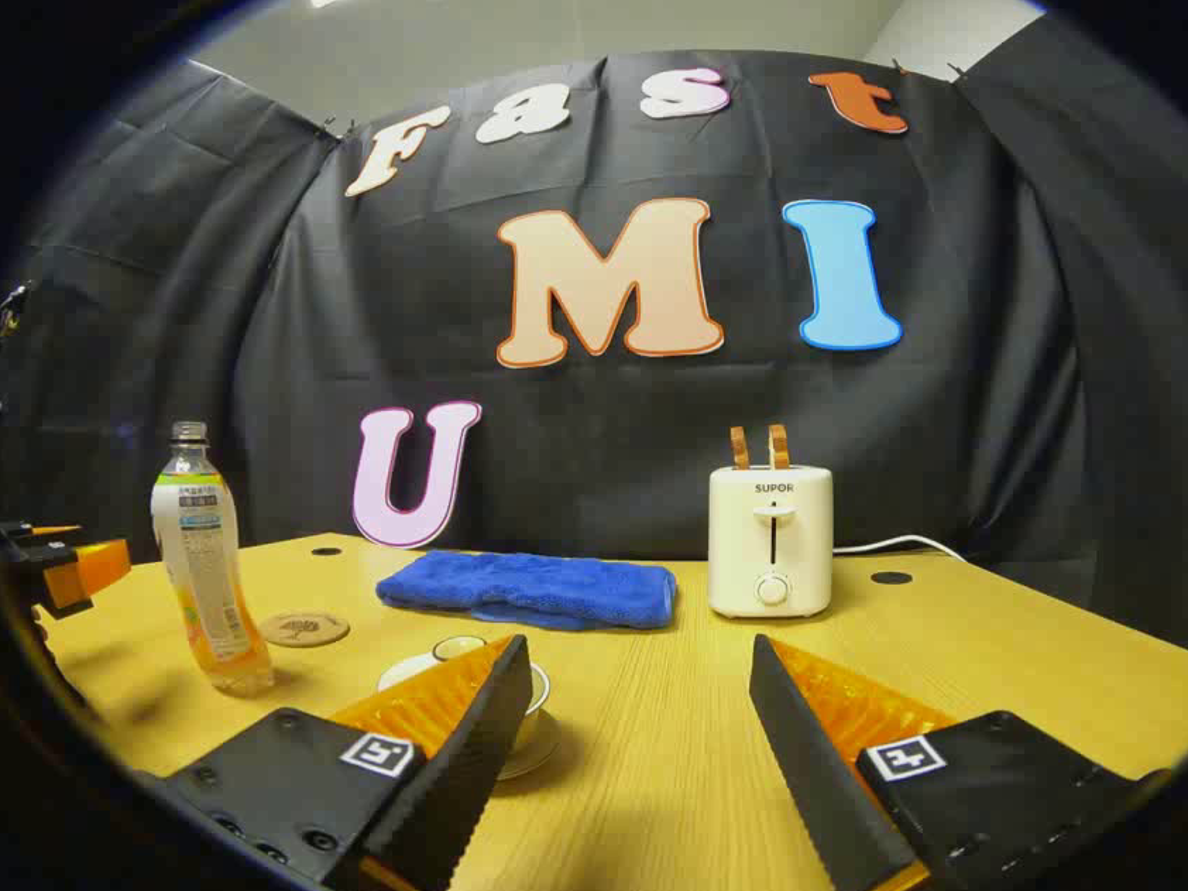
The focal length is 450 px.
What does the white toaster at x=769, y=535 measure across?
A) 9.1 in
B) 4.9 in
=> B)
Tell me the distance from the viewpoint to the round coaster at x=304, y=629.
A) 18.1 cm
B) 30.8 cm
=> B)
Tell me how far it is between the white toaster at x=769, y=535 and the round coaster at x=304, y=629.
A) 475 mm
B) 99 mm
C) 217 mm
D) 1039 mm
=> A)
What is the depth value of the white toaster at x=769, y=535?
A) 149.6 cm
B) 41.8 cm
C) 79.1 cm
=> B)
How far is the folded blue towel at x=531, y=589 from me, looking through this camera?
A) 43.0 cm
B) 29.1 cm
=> A)
